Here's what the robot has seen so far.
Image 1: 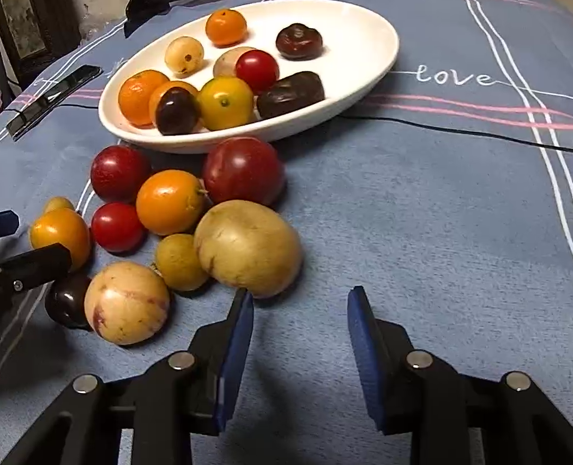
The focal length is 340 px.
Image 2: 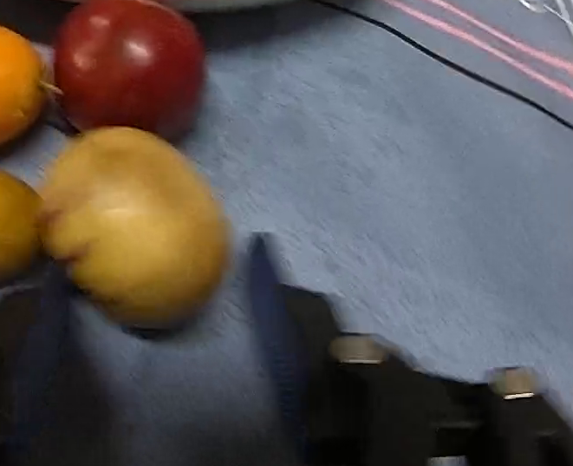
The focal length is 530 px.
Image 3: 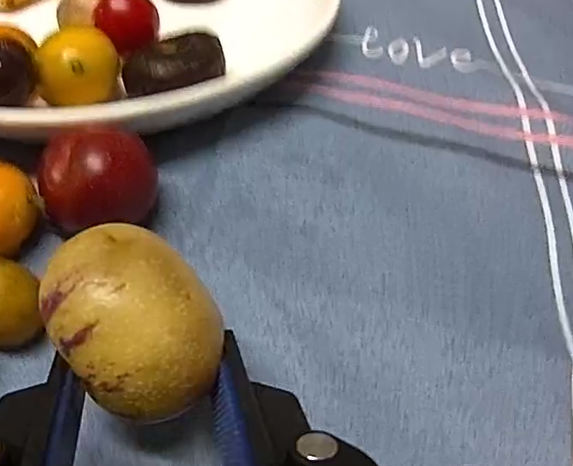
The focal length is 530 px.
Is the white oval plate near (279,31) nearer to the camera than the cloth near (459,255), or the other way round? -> the cloth
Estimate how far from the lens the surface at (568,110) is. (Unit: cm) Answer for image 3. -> 24.7 centimeters
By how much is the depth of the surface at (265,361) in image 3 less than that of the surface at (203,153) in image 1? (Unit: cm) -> 3.5 centimeters
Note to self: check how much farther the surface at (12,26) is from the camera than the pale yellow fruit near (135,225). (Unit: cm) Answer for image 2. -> 4.8 centimeters
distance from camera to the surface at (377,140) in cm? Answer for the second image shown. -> 16.5 centimeters
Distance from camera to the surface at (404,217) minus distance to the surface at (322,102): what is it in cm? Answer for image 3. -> -3.8 centimeters
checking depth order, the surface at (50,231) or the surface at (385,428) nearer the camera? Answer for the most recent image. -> the surface at (385,428)
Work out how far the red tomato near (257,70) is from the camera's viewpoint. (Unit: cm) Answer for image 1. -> 20.3 centimeters
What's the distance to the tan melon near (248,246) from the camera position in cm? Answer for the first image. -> 12.4 centimeters
